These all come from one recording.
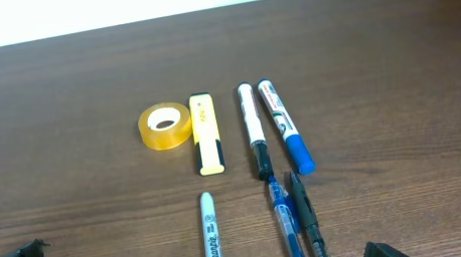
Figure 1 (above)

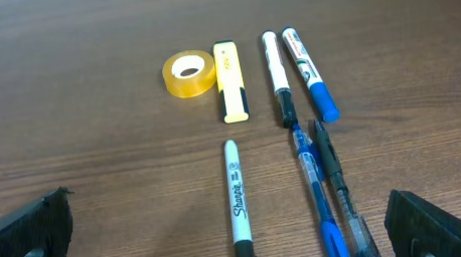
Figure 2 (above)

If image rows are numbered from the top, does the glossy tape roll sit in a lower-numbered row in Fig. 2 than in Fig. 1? yes
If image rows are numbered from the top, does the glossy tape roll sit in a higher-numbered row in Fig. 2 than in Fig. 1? no
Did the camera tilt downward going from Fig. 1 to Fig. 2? yes
